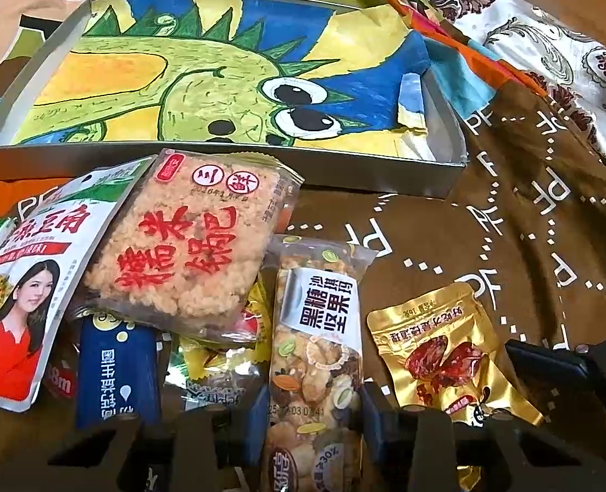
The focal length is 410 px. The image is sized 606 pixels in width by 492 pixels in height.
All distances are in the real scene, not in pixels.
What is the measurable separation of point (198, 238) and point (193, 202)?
2.2 cm

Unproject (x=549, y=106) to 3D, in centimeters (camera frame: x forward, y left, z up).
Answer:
(29.2, -21.0, 12.8)

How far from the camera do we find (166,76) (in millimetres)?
316

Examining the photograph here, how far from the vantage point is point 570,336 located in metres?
0.190

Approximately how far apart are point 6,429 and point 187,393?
0.080 metres

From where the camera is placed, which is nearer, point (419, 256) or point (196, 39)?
point (419, 256)

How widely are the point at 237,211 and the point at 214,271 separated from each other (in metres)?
0.033

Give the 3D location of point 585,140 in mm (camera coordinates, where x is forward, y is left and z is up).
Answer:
(274, -235, 97)

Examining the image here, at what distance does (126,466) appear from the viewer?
0.068m

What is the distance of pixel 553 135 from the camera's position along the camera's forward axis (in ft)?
0.867

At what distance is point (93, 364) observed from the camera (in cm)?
15.3

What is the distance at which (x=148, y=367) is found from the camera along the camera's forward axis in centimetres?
15.7

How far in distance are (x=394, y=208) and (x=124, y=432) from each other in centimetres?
20.3

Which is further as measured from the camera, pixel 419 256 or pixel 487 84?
pixel 487 84

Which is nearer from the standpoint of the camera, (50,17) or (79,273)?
(79,273)

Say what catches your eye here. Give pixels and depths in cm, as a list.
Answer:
- shallow grey box (224, 114): 29.4 cm
- nut bar (311, 352): 14.5 cm
- white bag (15, 297): 13.3 cm
- rice cracker pack (184, 247): 17.0 cm

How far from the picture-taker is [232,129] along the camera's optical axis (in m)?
0.286

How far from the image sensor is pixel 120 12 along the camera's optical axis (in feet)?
1.157
